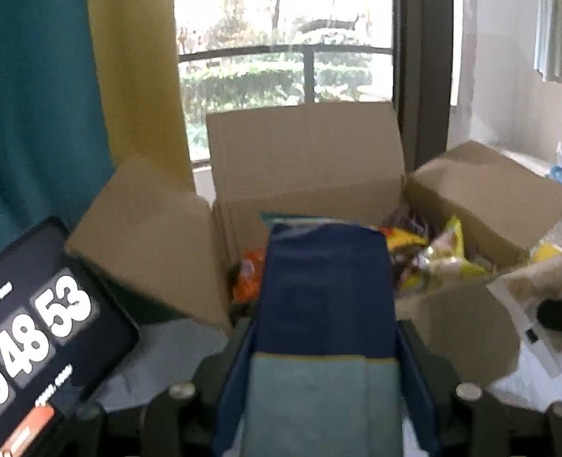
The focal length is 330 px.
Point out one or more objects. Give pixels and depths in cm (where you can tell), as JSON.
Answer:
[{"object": "open cardboard box", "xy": [309, 167], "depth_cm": 41.9}, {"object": "phone", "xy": [22, 340]}]

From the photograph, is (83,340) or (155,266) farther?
(83,340)

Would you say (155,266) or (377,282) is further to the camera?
(155,266)

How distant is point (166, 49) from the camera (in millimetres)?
275

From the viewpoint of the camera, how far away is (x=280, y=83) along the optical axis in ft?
4.50

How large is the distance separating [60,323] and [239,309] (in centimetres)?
19.3

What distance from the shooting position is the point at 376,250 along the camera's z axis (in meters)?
0.12

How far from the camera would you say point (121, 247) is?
203 mm

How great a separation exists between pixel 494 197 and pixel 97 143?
0.42 m

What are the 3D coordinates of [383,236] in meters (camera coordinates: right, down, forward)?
(0.041, 0.003, 0.129)

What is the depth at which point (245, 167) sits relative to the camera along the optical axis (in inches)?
15.94

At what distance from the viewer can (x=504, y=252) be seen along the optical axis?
0.27 metres

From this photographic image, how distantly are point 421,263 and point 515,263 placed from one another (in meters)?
0.10

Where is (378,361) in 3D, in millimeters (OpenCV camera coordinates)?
(30, 42, 95)

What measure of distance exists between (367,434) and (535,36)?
189.4 cm

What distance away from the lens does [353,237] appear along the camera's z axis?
0.420 ft

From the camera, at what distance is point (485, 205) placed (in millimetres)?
317

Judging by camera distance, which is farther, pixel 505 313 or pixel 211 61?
pixel 211 61
